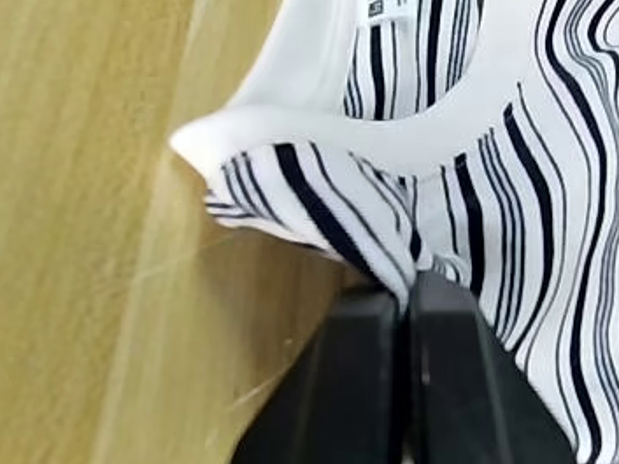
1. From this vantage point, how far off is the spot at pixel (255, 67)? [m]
approx. 0.137 m
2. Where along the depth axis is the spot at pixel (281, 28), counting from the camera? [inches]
approx. 5.8 in
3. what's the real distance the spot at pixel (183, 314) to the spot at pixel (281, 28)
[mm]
approx. 83 mm
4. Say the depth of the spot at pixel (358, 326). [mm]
approx. 72 mm
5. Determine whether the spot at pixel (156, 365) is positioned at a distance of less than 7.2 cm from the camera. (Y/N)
N
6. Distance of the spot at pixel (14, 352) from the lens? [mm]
approx. 91 mm
